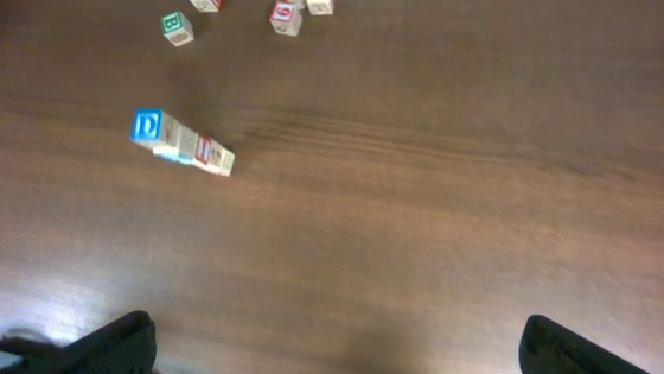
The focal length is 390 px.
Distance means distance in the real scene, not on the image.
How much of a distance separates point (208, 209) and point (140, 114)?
19.1cm

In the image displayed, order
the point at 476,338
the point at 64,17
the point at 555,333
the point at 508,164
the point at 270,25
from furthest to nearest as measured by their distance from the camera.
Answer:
the point at 64,17 > the point at 270,25 > the point at 508,164 > the point at 476,338 > the point at 555,333

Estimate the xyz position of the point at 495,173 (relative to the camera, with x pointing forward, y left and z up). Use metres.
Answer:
(0.449, -0.191, 0.015)

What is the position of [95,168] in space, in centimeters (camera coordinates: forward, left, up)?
(54.8, 33.7, 2.7)

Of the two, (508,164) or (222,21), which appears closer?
(508,164)

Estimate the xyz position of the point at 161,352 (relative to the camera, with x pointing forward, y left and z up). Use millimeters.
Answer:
(479, 213, -207)

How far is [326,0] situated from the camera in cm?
50.2

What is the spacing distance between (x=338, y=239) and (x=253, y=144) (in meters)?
0.170

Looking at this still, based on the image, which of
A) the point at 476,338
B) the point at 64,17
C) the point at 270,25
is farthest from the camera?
the point at 64,17

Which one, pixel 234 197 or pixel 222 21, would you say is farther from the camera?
pixel 222 21

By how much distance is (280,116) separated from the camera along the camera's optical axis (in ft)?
1.680

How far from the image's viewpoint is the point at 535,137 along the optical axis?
448 mm

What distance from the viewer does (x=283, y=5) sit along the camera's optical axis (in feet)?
1.668

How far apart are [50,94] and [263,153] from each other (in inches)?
14.35

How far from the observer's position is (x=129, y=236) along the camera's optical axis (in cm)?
51.7

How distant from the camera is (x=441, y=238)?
445 millimetres

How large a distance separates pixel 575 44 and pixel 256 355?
0.537 metres

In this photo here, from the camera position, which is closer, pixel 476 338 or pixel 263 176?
pixel 476 338

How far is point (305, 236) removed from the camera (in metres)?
0.475

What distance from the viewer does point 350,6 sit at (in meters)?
0.526

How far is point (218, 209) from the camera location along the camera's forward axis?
502 millimetres

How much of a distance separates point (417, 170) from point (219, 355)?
0.329 metres

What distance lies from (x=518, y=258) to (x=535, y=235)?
0.104ft
